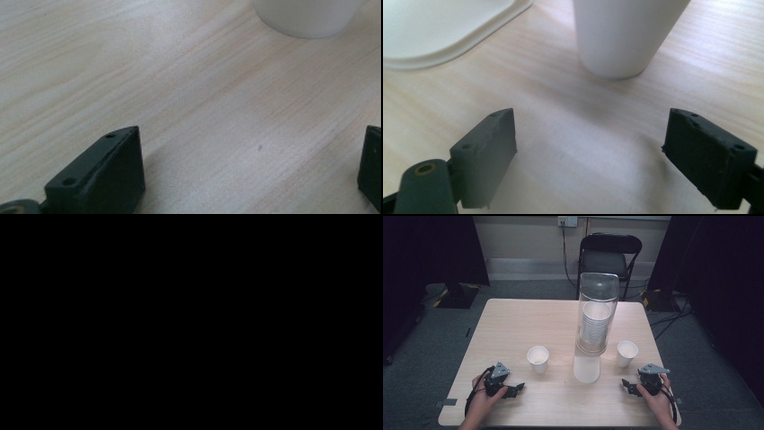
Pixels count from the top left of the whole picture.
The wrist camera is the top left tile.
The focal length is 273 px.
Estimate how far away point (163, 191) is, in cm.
10.4
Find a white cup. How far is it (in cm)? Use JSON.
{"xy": [312, 3], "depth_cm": 12.6}
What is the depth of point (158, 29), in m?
0.15
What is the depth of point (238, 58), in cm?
13.7
